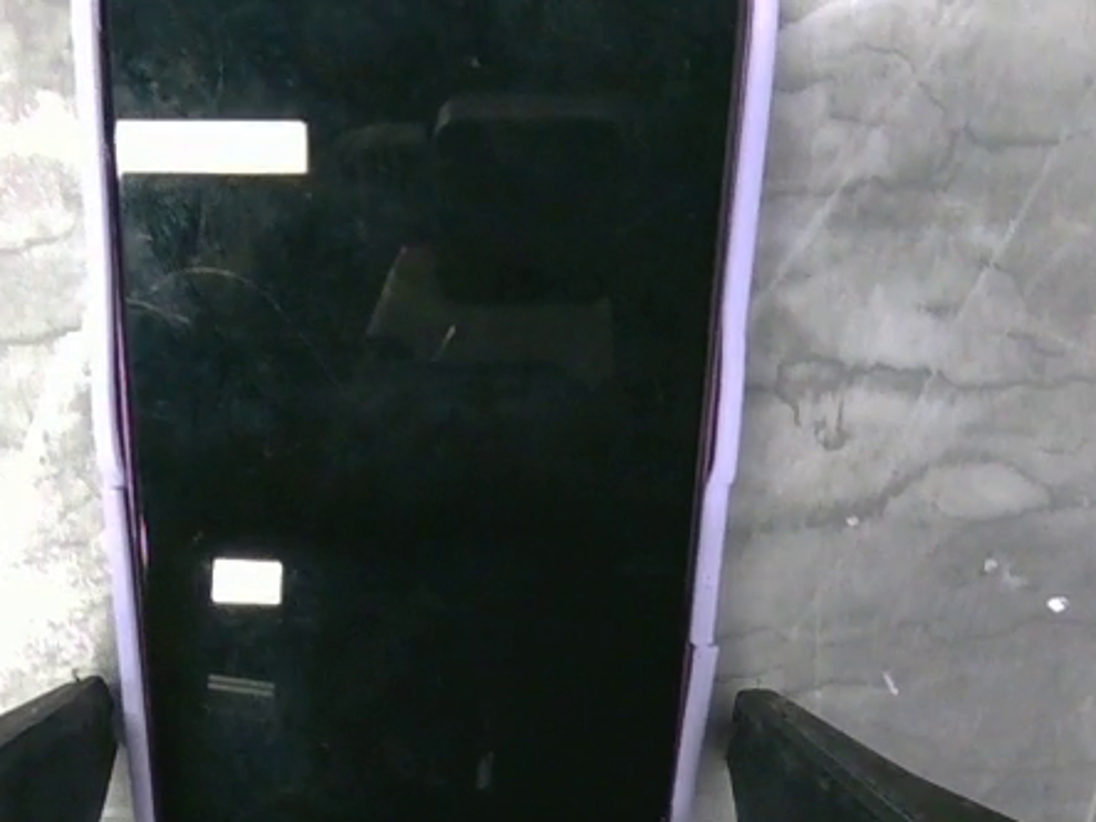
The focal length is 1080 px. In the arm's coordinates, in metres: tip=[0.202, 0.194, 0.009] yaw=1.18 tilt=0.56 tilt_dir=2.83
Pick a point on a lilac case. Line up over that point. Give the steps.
Lilac case: at (760, 53)
Where the gripper would land: (413, 709)
Gap right in the picture ≈ 0.041 m
Gap up in the picture ≈ 0.083 m
Picture right, in the arm's axes = (cos(yaw), sin(yaw)) = (cos(1.18), sin(1.18)) = (0.381, 0.925)
Picture up, in the arm's axes = (-sin(yaw), cos(yaw)) = (-0.925, 0.381)
Move = gap right × picture right + gap up × picture up = 0.041 × (0.381, 0.925) + 0.083 × (-0.925, 0.381) = (-0.061, 0.070) m
New position = tip + move = (0.202, 0.194) + (-0.061, 0.070) = (0.141, 0.264) m
Length of the move = √((-0.061)² + 0.070²) = 0.093 m
Lined up before the move (within 0.02 m)? 0.093 ≥ 0.02, so no
